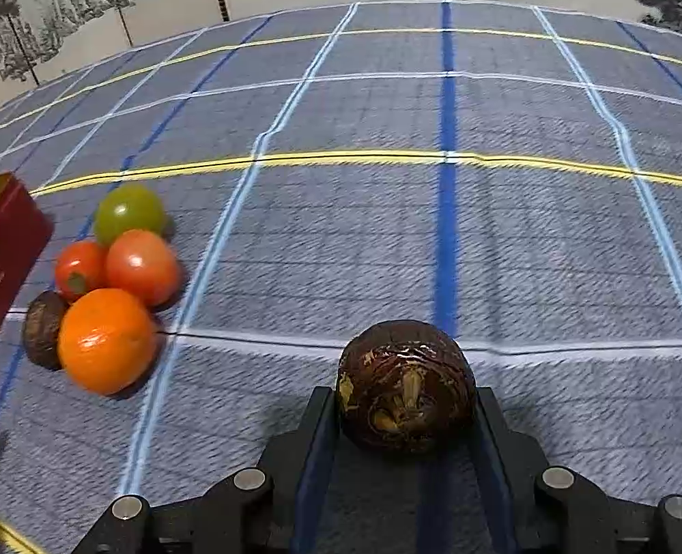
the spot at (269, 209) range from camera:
20 cm.
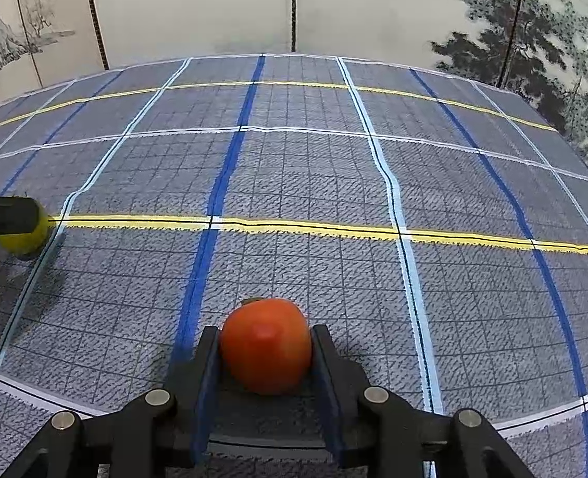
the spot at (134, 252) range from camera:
16 cm.
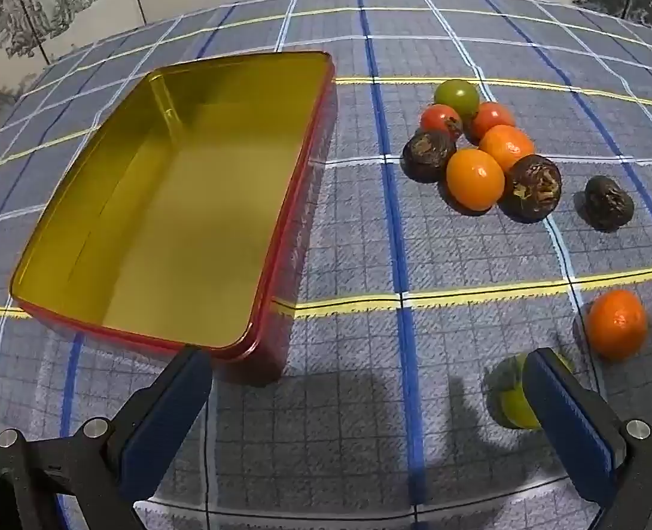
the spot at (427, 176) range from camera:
23 cm.
